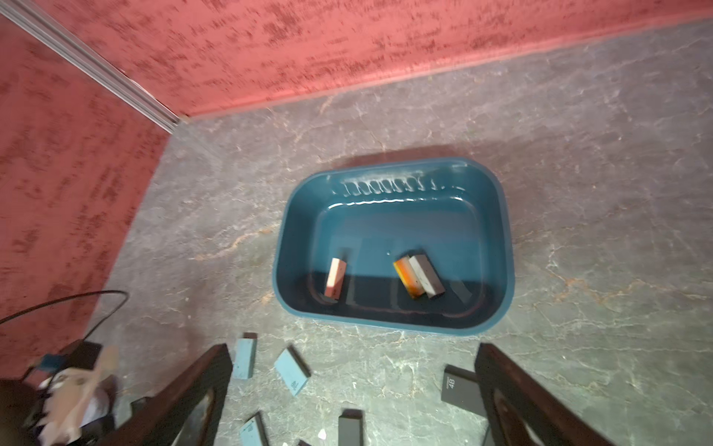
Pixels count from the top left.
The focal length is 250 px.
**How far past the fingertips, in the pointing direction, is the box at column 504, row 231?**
approximately 5.2 in

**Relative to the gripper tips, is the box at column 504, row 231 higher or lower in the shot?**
higher

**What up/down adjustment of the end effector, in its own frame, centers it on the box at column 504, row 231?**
0.8 in down

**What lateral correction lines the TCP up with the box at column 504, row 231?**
5.3 in right

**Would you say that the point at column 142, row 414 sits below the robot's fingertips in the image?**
yes

